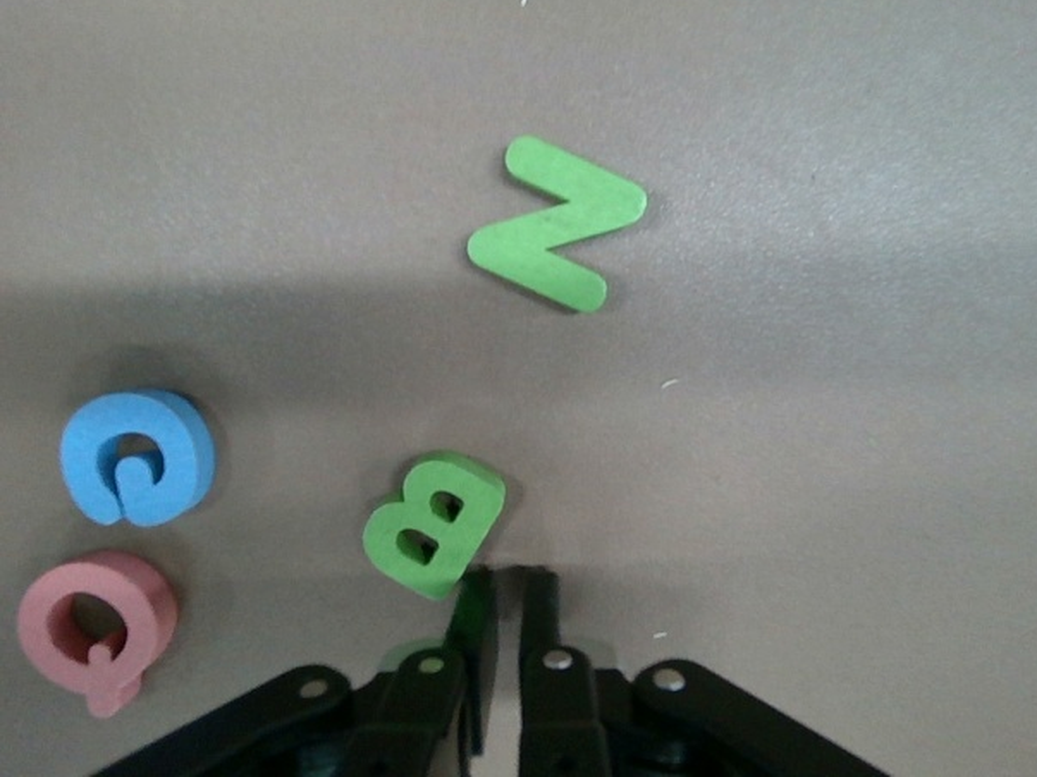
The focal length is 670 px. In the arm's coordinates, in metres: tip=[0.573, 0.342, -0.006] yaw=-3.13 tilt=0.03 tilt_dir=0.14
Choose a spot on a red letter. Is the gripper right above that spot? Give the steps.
Red letter: at (95, 626)
Spot straight below the gripper: (510, 609)
Error right in the picture ≈ -0.102 m
Error up in the picture ≈ -0.003 m
Picture right, in the arm's axes = (cos(yaw), sin(yaw)) = (cos(-3.13), sin(-3.13)) = (-1.000, -0.012)
Picture up, in the arm's axes = (-sin(yaw), cos(yaw)) = (0.012, -1.000)
Move = error right · picture right + error up · picture up = -0.102 · (-1.000, -0.012) + (-0.003) · (0.012, -1.000) = (0.102, 0.004) m
Target = tip + move = (0.573, 0.342) + (0.102, 0.004) = (0.675, 0.346) m
Distance to move = √(0.102² + 0.004²) = 0.102 m
Lined up (within 0.02 m)? 0.102 ≥ 0.02, so no
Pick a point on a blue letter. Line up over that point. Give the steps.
Blue letter: at (134, 456)
Spot straight below the gripper: (510, 609)
Error right in the picture ≈ -0.083 m
Error up in the picture ≈ 0.043 m
Picture right, in the arm's axes = (cos(yaw), sin(yaw)) = (cos(-3.13), sin(-3.13)) = (-1.000, -0.012)
Picture up, in the arm's axes = (-sin(yaw), cos(yaw)) = (0.012, -1.000)
Move = error right · picture right + error up · picture up = -0.083 · (-1.000, -0.012) + 0.043 · (0.012, -1.000) = (0.084, -0.042) m
Target = tip + move = (0.573, 0.342) + (0.084, -0.042) = (0.657, 0.300) m
Distance to move = √(0.084² + (-0.042)²) = 0.094 m
Lined up before moving (within 0.02 m)? 0.094 ≥ 0.02, so no
